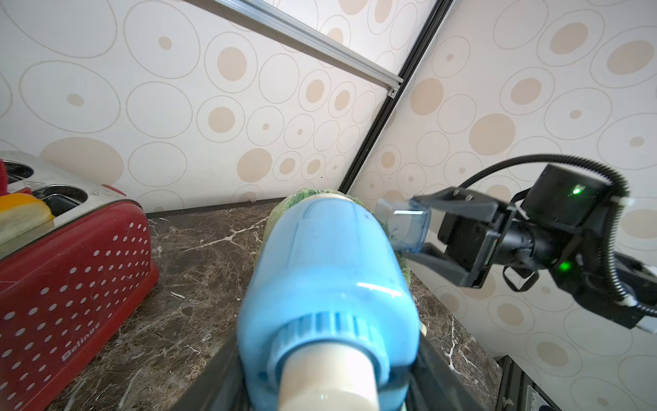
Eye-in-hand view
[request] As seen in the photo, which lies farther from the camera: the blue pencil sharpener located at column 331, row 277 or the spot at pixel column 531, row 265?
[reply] It would be the spot at pixel column 531, row 265.
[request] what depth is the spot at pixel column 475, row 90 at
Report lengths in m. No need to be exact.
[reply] Close to 0.65 metres.
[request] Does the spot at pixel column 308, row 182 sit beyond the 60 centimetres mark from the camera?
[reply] Yes
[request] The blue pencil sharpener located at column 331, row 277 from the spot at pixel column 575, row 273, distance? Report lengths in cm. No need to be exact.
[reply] Roughly 35 centimetres in a straight line.
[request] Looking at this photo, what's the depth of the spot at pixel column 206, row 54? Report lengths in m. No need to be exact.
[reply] Depth: 0.42 metres.
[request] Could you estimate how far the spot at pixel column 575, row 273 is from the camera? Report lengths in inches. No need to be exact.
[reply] 10 inches.
